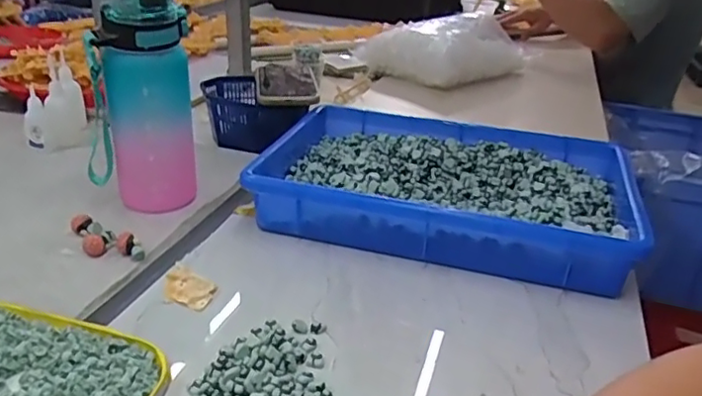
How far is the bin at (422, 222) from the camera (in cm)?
63.5
